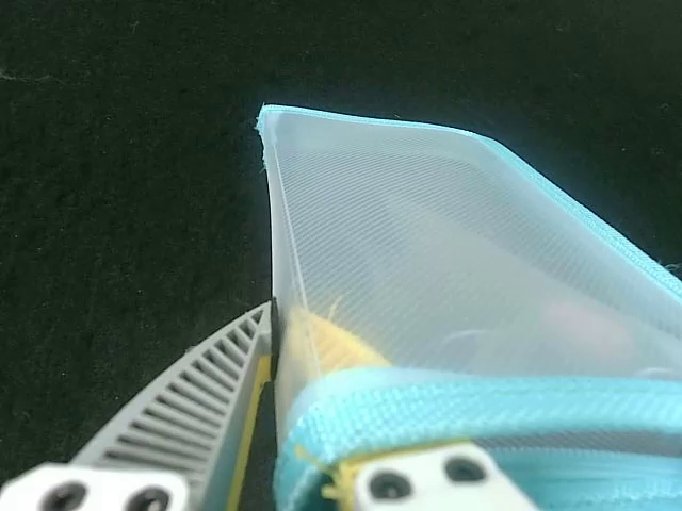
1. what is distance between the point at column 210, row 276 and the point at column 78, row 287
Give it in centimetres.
I'd say 6.2 centimetres.
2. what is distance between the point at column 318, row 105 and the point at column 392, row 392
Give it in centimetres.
I'd say 23.9 centimetres.
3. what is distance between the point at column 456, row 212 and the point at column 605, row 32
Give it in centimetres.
I'd say 22.6 centimetres.
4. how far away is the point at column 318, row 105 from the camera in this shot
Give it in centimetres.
30.1 centimetres or so.
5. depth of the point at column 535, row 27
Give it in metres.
Close to 0.356 metres.
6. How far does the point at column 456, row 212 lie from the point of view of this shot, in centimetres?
25.6 centimetres from the camera.
